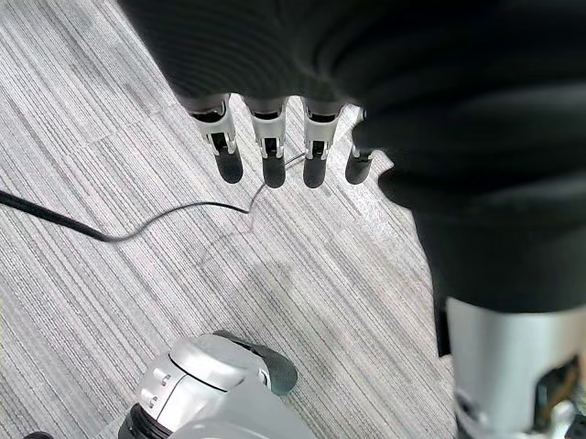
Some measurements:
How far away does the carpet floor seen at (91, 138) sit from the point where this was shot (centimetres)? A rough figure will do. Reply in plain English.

It's about 55 centimeters away.

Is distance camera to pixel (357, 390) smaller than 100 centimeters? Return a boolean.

True

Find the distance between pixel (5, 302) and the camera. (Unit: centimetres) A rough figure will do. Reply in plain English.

The depth is 45 centimeters.

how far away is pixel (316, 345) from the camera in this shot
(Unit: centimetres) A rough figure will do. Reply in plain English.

Roughly 56 centimeters from the viewpoint.

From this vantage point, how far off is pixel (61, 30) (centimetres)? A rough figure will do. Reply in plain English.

That's 58 centimeters.

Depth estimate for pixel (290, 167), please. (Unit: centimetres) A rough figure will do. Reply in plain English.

It's 64 centimeters away.

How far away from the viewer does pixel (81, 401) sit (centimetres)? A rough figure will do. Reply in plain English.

It's roughly 45 centimeters from the lens.

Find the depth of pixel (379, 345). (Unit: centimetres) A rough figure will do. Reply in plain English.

It's 59 centimeters away.

